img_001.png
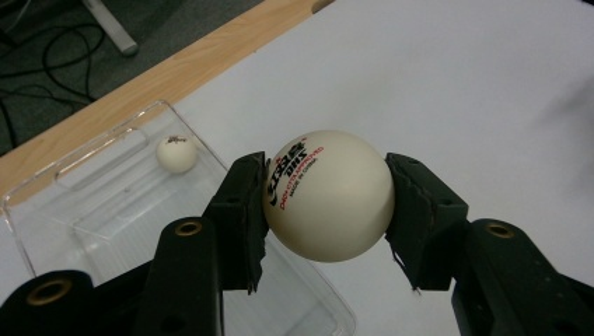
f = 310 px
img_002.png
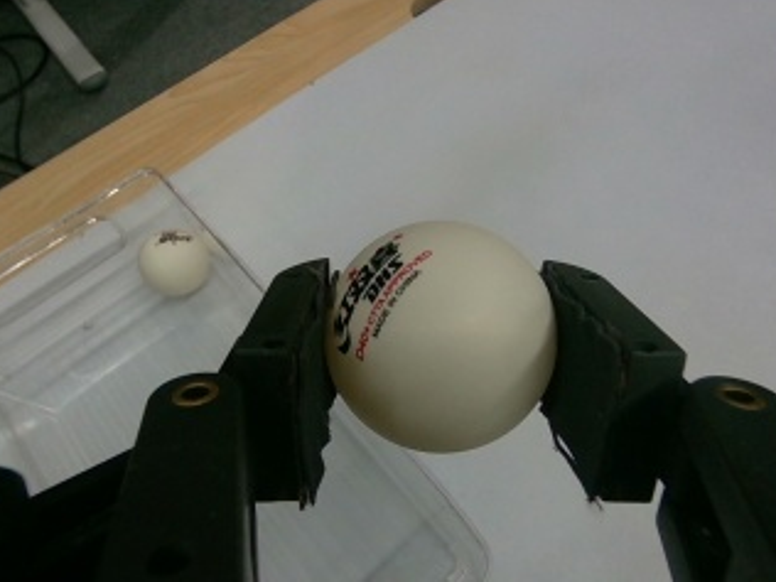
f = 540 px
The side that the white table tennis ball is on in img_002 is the left.
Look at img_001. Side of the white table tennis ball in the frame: left.
